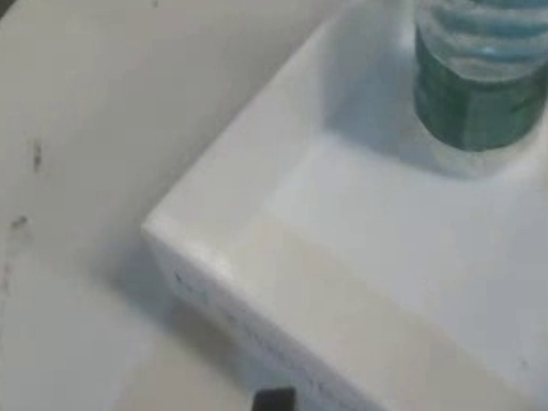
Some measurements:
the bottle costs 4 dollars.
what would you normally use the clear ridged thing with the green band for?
it looks like a bottle, which is normally used for holding a drink such as water.
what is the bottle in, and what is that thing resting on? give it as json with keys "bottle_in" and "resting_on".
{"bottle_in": "white box", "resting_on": "pale surface"}
For point x=164, y=17 and point x=261, y=122, whose distance to the camera is larger?
point x=164, y=17
Do you think the box @ x=301, y=261 or the bottle @ x=490, y=2 is closer to the camera?
the bottle
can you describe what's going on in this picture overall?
it's a slightly blurry close-up of a shallow white box or tray on a pale, marked surface. a clear ridged bottle with a green band stands inside it, cut off by the edge of the photo. a small dark thing pokes in at the bottom edge.
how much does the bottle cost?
the bottle costs 4 dollars.
